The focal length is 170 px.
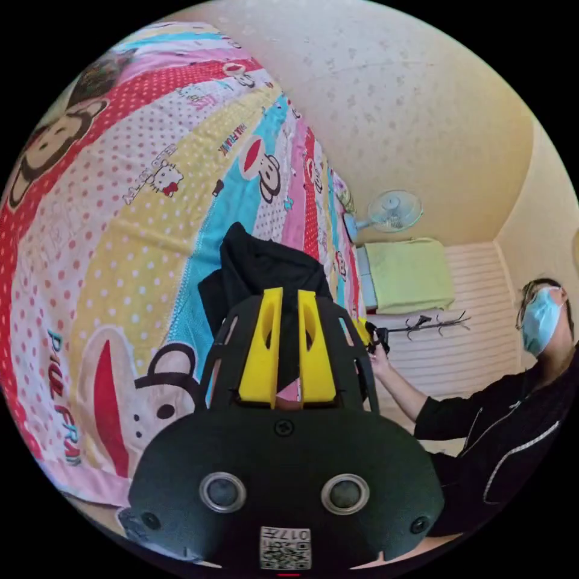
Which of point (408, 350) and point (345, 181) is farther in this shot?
point (408, 350)

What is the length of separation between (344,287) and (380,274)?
57.63 inches

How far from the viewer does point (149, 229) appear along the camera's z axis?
152mm

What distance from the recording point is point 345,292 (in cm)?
94.2

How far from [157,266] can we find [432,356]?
2951mm

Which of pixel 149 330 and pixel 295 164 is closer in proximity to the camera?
pixel 149 330

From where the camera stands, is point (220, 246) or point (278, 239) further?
point (278, 239)

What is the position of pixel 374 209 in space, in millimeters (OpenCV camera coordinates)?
(666, -693, 1174)

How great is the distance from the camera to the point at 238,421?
0.152 ft

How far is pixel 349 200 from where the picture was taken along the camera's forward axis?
4.297 feet

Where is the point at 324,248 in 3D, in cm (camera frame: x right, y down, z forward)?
(14.5, -20.8, 71.7)

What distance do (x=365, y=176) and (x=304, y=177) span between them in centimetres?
99.6

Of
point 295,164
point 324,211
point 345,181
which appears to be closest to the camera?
point 295,164

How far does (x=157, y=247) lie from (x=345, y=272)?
96.6 cm

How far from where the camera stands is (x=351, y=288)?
1.065 metres

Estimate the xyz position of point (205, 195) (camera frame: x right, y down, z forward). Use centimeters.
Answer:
(-13.9, -16.3, 22.9)

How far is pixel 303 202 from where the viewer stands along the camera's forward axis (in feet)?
1.952

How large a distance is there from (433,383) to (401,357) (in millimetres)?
701

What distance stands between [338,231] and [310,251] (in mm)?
596

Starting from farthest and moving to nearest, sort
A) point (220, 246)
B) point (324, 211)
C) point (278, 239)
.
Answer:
1. point (324, 211)
2. point (278, 239)
3. point (220, 246)

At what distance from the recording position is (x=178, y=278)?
0.602ft

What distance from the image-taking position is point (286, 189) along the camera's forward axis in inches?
19.23

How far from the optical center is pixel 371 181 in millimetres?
1283
